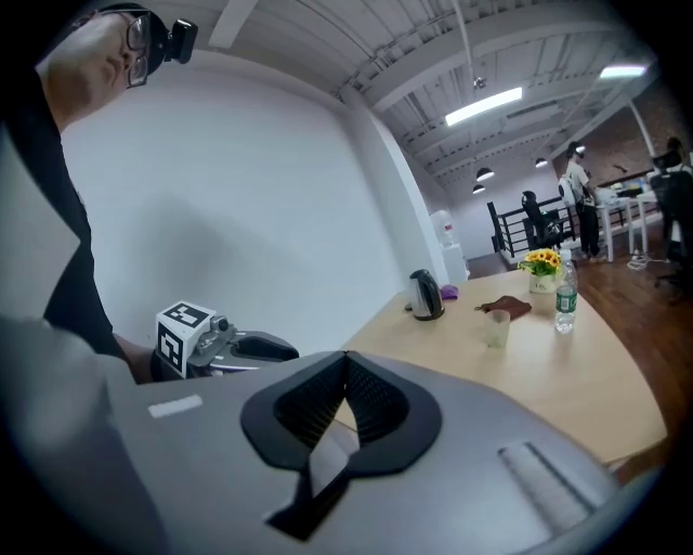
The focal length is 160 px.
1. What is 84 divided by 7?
84 divided by 7 is 12.
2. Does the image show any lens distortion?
Yes, it has a strong fisheye look with curved lines and dark corners.
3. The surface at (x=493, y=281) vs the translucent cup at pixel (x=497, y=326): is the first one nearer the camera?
No.
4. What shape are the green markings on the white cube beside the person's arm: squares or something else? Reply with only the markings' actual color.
Black
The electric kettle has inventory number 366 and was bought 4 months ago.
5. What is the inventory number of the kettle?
The kettle's inventory number is 366.
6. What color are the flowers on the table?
The flowers are yellow.
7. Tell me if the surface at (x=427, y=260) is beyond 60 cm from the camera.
Yes.
